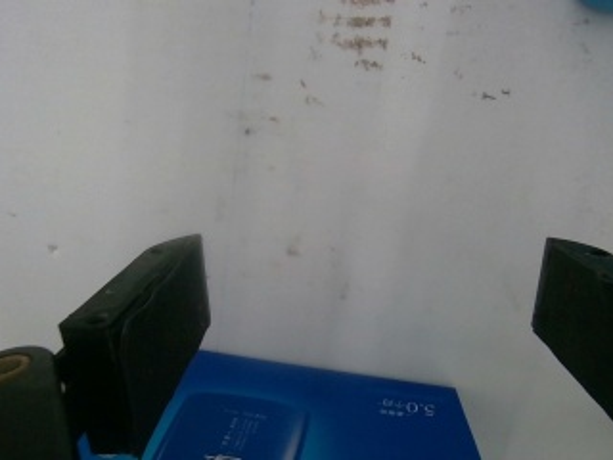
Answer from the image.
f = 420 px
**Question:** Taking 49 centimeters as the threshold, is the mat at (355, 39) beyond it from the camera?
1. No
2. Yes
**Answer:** 1.

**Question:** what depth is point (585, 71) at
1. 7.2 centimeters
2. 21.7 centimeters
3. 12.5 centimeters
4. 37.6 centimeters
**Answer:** 2.

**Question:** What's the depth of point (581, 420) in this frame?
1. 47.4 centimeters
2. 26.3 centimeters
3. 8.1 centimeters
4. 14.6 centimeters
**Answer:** 2.

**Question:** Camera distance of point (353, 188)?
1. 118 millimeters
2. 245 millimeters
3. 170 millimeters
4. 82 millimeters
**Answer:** 2.

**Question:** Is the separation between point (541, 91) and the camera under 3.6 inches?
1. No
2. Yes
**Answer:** 1.

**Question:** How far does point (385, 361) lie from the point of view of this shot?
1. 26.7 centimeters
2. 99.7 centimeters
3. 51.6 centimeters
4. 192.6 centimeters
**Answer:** 1.

